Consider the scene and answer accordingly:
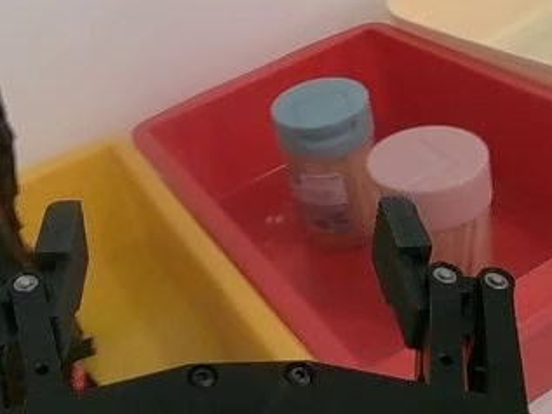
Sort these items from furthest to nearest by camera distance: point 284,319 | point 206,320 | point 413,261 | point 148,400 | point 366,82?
1. point 366,82
2. point 206,320
3. point 284,319
4. point 413,261
5. point 148,400

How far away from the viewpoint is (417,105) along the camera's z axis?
1.461 ft

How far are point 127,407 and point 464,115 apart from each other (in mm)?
333

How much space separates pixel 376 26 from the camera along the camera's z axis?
1.519ft

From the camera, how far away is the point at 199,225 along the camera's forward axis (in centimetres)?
32.4

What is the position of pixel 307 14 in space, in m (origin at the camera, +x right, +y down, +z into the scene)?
(0.023, -0.142, 0.499)

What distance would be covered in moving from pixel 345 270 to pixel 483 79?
13.0 cm

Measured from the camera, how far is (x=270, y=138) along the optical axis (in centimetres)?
45.8

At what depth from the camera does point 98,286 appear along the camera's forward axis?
38.8cm

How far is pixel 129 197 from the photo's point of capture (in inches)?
15.61

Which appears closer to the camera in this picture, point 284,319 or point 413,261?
point 413,261

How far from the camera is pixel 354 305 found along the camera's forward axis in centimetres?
35.3

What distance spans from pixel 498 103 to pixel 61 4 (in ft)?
0.84

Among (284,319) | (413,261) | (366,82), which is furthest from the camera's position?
(366,82)

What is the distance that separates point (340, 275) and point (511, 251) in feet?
0.28

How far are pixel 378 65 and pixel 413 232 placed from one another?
1.045ft

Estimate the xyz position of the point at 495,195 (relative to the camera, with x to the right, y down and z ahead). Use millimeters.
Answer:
(121, -7, 392)

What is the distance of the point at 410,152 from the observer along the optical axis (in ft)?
0.99

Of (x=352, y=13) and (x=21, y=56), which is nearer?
(x=21, y=56)

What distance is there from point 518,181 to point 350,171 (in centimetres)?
9.9

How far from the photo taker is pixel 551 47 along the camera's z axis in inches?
20.79

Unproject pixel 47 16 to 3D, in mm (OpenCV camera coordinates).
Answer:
(-135, -113, 389)

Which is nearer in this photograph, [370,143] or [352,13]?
[370,143]
